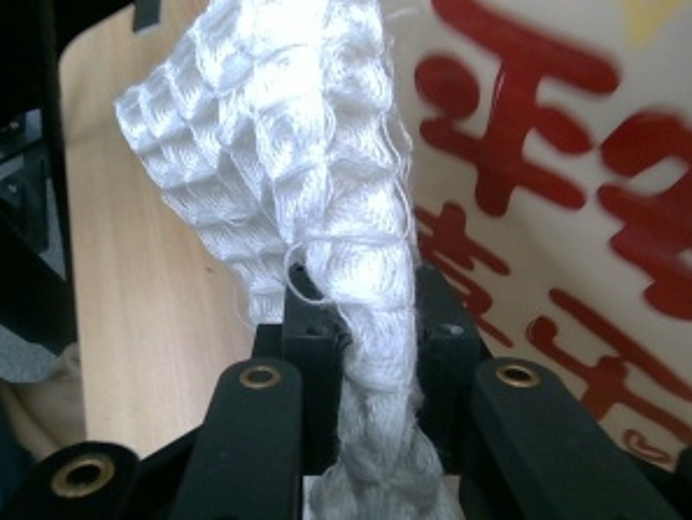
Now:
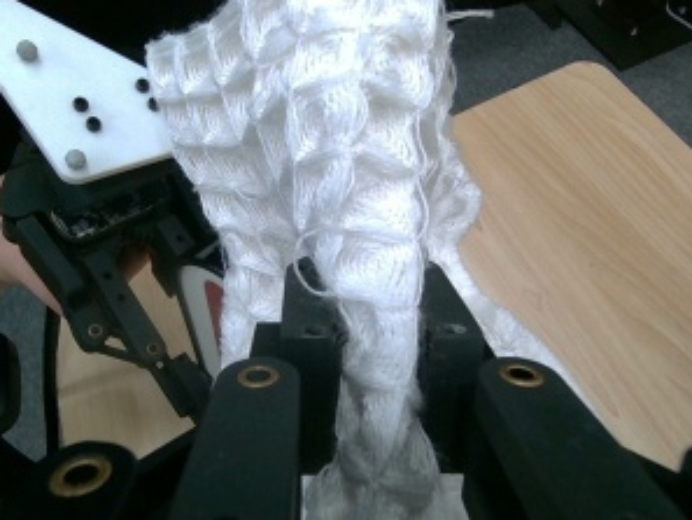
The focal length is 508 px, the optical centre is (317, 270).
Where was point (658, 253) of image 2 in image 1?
out of view
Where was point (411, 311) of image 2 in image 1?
moved
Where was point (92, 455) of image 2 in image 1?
on the gripper
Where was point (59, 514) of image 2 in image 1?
on the gripper
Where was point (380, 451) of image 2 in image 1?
moved
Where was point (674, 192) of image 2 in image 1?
out of view
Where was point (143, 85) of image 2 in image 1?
moved
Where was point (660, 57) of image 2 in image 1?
out of view
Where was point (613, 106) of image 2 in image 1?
out of view
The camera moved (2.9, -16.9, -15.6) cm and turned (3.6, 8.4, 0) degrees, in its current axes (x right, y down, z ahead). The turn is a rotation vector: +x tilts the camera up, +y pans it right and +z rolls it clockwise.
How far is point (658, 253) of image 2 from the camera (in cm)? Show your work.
Same point in image 1: out of view, so can't triangulate
Estimated depth ≈ 40.1 cm
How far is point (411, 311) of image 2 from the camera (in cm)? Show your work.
Same point in image 1: it moved, so can't triangulate
Estimated depth ≈ 8.1 cm
